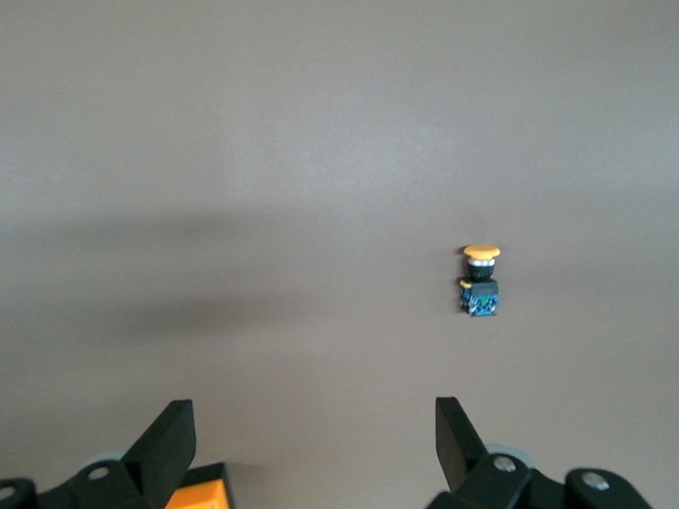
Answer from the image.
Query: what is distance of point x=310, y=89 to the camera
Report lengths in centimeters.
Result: 42.3 cm
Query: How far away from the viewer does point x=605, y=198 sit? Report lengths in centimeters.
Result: 48.7 cm
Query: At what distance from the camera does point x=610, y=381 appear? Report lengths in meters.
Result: 0.532 m
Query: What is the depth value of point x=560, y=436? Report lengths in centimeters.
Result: 53.6 cm
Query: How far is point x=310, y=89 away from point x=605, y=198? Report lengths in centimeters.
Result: 36.9 cm
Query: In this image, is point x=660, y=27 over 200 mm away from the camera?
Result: yes
